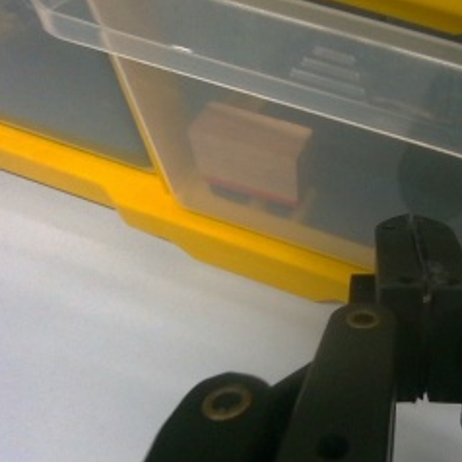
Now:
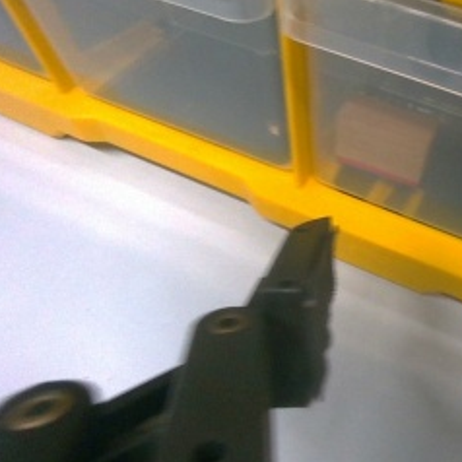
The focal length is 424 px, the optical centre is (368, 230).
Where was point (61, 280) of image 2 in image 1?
out of view
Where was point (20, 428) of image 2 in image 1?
on the gripper
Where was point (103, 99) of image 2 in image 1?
out of view
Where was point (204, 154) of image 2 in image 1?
[57, 158]
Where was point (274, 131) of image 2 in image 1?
[127, 131]
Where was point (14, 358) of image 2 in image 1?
out of view
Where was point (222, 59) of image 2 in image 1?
[43, 48]
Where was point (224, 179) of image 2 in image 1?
[84, 186]
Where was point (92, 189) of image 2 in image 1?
out of view
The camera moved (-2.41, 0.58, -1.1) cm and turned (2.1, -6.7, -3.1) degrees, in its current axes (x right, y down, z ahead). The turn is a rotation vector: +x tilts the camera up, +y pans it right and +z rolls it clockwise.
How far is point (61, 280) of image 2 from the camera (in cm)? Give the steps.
Match in image 1: out of view, so can't triangulate
Depth ~ 16.1 cm
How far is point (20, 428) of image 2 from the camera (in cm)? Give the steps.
Match in image 1: it moves with the camera, so can't triangulate
Depth ~ 5.0 cm
